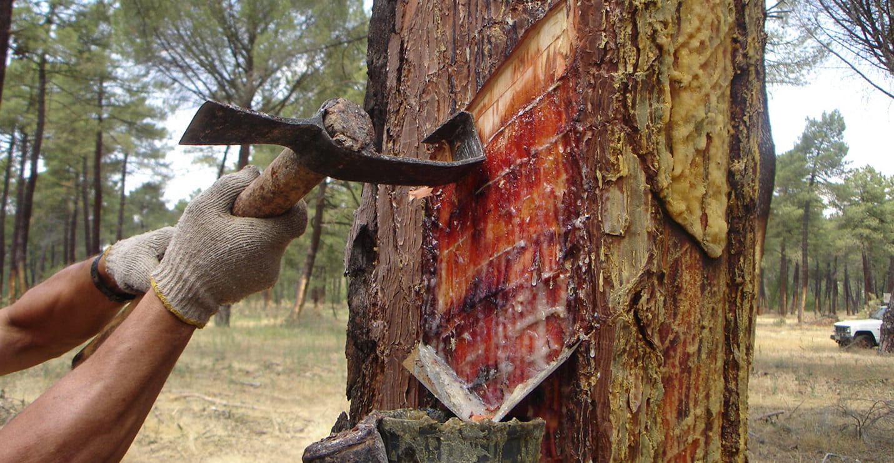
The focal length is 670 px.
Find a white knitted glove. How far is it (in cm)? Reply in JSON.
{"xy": [222, 251], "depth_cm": 72.7}
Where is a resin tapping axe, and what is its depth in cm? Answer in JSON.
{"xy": [318, 159], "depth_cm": 55.6}
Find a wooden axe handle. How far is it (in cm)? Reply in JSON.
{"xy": [276, 187], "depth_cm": 66.2}
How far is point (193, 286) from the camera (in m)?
0.717
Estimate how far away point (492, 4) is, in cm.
60.0
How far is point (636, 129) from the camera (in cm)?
50.0
